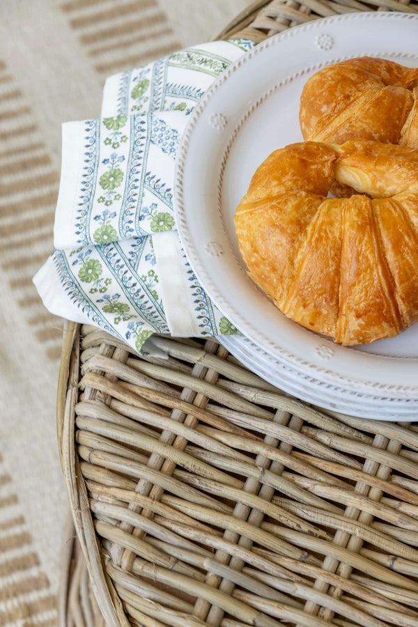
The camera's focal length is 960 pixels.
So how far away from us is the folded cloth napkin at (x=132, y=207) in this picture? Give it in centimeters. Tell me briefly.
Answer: The distance between the lens and the folded cloth napkin at (x=132, y=207) is 68.3 centimeters.
